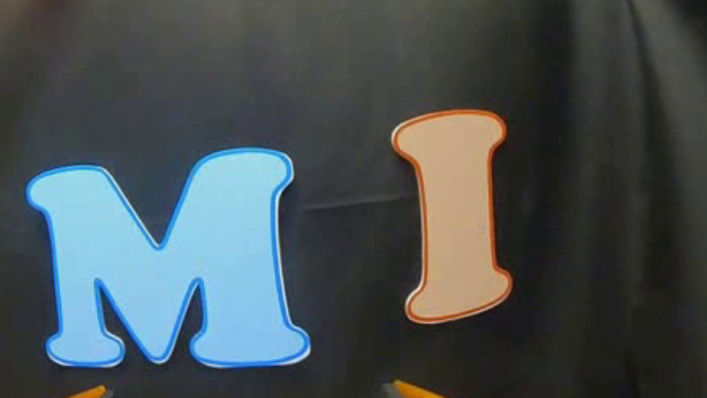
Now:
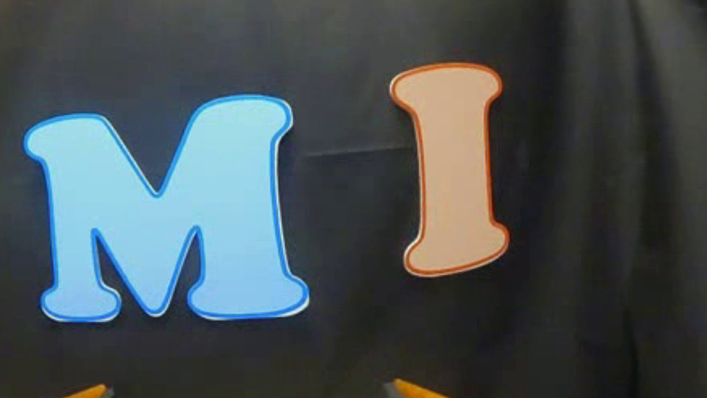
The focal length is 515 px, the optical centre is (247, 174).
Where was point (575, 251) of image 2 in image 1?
[577, 293]
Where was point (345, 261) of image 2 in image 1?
[346, 309]
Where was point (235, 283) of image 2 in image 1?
[236, 333]
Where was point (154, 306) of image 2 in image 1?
[157, 353]
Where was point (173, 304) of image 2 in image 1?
[176, 352]
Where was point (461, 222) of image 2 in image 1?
[464, 269]
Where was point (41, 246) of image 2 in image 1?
[45, 294]
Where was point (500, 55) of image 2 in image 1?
[504, 98]
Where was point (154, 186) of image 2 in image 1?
[156, 239]
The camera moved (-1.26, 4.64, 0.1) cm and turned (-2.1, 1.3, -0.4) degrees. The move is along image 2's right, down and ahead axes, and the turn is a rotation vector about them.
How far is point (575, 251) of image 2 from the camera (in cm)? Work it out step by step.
Match in image 1: (577, 293)
Lens distortion: too large to triangulate
Depth ≈ 59.3 cm
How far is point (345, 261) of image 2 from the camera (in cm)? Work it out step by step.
Match in image 1: (346, 309)
Lens distortion: too large to triangulate
Depth ≈ 60.9 cm
